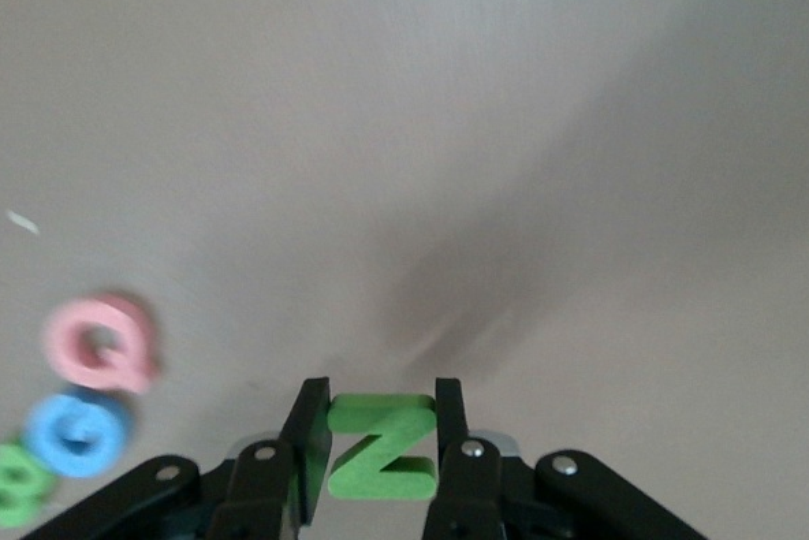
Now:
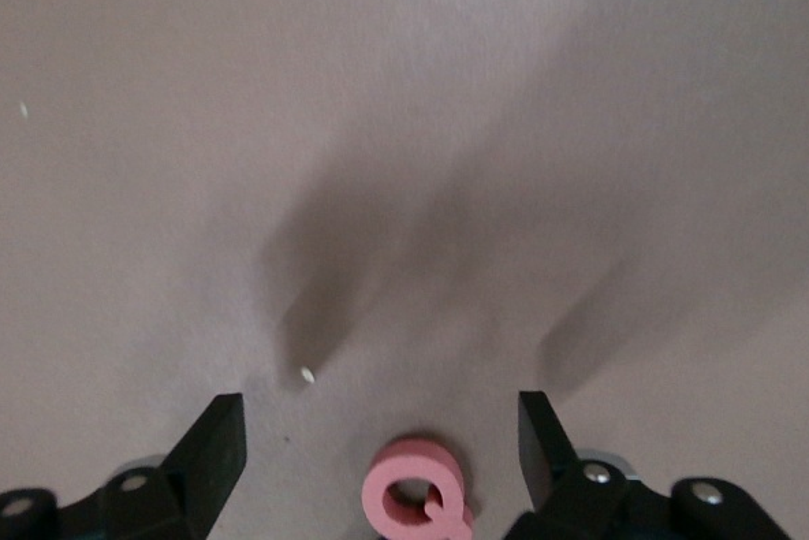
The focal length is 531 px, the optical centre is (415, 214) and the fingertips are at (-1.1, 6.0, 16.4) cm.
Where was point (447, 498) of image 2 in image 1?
[130, 348]
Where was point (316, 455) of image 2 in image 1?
[11, 293]
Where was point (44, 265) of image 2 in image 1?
out of view
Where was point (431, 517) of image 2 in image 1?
[112, 363]
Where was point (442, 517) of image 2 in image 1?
[121, 364]
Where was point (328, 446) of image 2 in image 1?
[26, 287]
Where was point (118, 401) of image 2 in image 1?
out of view
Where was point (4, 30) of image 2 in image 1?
out of view
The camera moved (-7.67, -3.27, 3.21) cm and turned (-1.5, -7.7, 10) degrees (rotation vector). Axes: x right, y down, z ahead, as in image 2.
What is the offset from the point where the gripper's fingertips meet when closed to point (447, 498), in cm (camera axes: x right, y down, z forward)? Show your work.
Same point in image 1: (130, 348)
Lens distortion: small
Without the rotation = (130, 348) rotated by (1.5, 7.7, -10) degrees = (242, 365)
Parallax in x = 242 - 447 = -205 px
Pixels from centre = 242 - 415 = -173 px
Depth = (focal length * move right - pixels from centre * move ahead) / parallax = (531 * (-7.67) - (-173) * 3.21) / (-205) = (-4072.77 - (-555.33)) / (-205) = -3517.44 / (-205) = 17.2 cm
Right of the camera = (x - centre x) * depth / focal length = (447 - 415) * 17.2 / 531 = 1.0 cm
Down from the camera = (y - centre y) * depth / focal length = (498 - 214) * 17.2 / 531 = 9.2 cm
From the fingertips = (right, down, depth) - fingertips = (1.0, 9.2, 17.2) - (-1.1, 6.0, 16.4) = (2.1, 3.2, 0.8) cm
Between the fingers? no
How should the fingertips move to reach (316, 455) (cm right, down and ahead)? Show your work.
Same point in image 1: (11, 293)
Lens distortion: small
Without the rotation = (11, 293) rotated by (1.5, 7.7, -10) degrees = (131, 330)
Parallax in x = 131 - 316 = -185 px
Pixels from centre = 131 - 415 = -284 px
Depth = (focal length * move right - pixels from centre * move ahead) / parallax = (531 * (-7.67) - (-284) * 3.21) / (-185) = (-4072.77 - (-911.64)) / (-185) = -3161.13 / (-185) = 17.1 cm
Right of the camera = (x - centre x) * depth / focal length = (316 - 415) * 17.1 / 531 = -3.2 cm
Down from the camera = (y - centre y) * depth / focal length = (455 - 214) * 17.1 / 531 = 7.8 cm
From the fingertips = (right, down, depth) - fingertips = (-3.2, 7.8, 17.1) - (-1.1, 6.0, 16.4) = (-2.1, 1.8, 0.7) cm
Between the fingers? no
